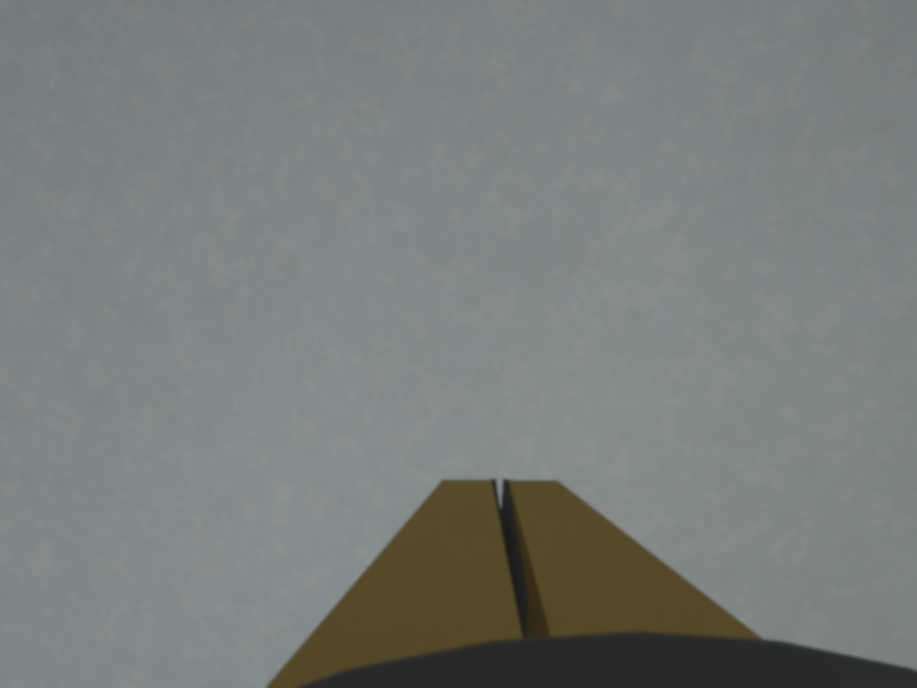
Tell me the horizontal and vertical moves to align the end effector with point (668, 204). Give it in centimeters.
Answer:
Right by 5.4 cm, then up by 4.0 cm.
Which way is point (884, 455) from the fingertips, left or right, and how far? Give it in centimeters.
Answer:
Right by 11.5 cm.
What lateral offset separates point (116, 442) from the gripper's fingertips? Give it in centimeters.
Answer:
Left by 13.1 cm.
